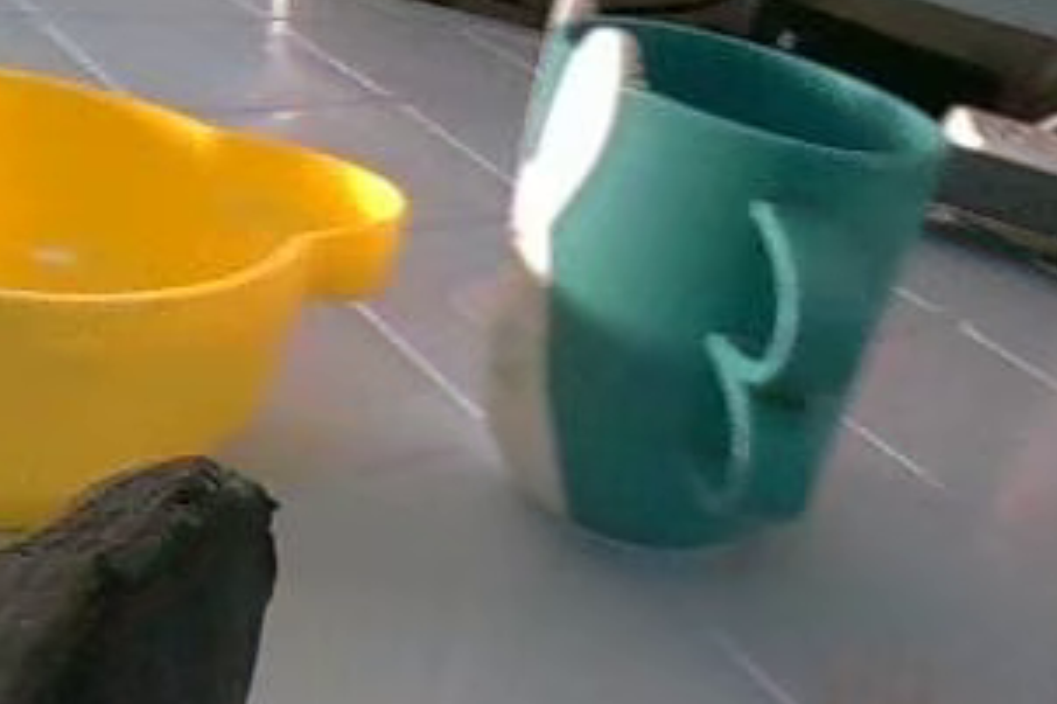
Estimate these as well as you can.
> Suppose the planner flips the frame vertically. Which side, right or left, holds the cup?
right
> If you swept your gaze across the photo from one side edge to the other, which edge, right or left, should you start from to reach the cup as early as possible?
right
